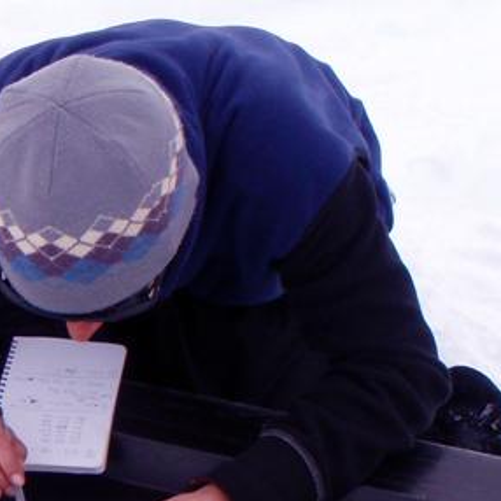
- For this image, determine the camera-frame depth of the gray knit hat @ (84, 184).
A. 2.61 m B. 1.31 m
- B
